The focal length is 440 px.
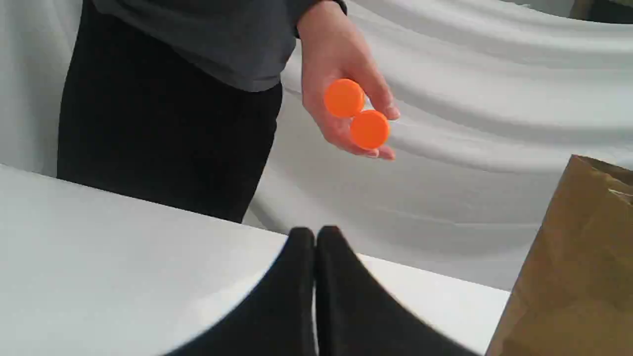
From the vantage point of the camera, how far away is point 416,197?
1.304m

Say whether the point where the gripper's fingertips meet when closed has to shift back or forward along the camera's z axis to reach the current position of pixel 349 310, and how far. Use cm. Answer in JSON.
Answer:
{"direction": "back", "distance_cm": 4.6}

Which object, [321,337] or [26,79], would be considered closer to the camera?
[321,337]

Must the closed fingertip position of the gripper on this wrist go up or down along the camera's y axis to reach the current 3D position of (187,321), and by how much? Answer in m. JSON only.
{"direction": "down", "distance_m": 0.146}

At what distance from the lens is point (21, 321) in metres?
0.404

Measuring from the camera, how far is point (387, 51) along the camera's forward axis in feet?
3.986

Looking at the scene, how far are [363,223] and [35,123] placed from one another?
2.986ft

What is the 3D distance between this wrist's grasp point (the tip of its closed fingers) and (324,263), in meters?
0.028

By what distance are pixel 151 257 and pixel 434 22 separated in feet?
3.244

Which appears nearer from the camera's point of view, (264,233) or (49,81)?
(264,233)

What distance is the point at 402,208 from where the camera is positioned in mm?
1311

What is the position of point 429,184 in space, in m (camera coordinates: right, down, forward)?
(0.342, 0.095, 1.295)

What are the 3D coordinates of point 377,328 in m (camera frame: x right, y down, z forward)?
(0.010, 0.027, 0.069)

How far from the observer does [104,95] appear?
0.706 meters

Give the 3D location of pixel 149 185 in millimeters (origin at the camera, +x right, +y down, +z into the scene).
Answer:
(-272, 56, 754)

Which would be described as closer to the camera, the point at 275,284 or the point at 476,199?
the point at 275,284

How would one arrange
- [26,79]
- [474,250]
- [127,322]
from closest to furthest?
[127,322] < [26,79] < [474,250]

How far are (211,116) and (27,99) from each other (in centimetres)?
65.0

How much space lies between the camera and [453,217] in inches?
52.77

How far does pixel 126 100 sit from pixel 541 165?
1.153 metres

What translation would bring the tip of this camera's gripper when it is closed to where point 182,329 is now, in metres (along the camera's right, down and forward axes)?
(-0.131, 0.149, 0.329)

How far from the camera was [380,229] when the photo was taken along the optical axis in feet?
4.338

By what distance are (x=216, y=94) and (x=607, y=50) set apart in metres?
1.169

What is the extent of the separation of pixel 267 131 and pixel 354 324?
756mm

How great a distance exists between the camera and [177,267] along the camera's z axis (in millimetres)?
551

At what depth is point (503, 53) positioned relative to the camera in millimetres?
1264

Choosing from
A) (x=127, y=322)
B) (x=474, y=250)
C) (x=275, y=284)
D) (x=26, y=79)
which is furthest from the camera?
(x=474, y=250)
